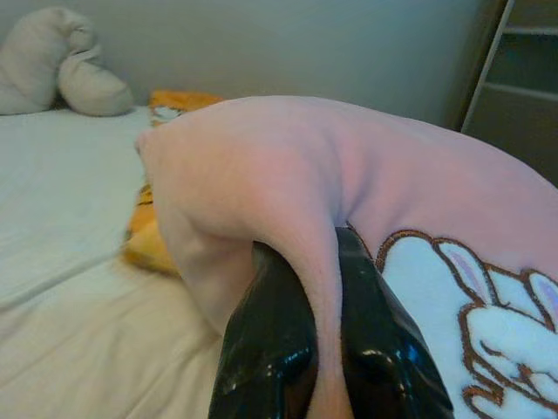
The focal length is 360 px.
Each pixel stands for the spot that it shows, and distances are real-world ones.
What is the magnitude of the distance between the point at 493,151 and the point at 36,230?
2.006 ft

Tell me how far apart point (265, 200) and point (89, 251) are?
51.5 cm

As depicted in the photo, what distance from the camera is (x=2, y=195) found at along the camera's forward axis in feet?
2.057

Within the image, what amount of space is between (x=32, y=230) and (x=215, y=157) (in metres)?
0.568

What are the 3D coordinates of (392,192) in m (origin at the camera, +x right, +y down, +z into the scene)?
(0.039, -0.006, 0.125)

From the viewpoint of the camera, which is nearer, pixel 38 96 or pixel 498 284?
pixel 498 284

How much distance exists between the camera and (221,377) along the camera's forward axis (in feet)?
0.186

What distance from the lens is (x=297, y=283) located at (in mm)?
64

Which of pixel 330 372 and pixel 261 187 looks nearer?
pixel 330 372

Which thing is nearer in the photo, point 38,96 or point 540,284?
point 540,284

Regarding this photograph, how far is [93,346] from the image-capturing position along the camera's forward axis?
37.4 centimetres

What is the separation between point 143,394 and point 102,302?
13.7 centimetres

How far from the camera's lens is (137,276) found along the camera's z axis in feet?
1.544

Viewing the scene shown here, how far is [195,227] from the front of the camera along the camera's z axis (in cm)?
11.3

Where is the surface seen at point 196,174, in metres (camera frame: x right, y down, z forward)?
(-0.028, -0.012, 0.116)

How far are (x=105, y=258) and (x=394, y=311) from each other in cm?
51.6

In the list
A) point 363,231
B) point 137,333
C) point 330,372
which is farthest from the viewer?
point 137,333

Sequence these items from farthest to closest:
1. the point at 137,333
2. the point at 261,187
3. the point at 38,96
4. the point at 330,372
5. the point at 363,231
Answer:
1. the point at 38,96
2. the point at 137,333
3. the point at 363,231
4. the point at 261,187
5. the point at 330,372

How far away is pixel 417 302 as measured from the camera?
0.336 feet

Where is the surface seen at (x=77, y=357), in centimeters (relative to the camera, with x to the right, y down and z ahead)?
(-20.9, 14.9, 36.1)

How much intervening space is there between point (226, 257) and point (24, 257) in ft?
1.675

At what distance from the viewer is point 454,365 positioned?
95mm

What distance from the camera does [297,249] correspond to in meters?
0.068
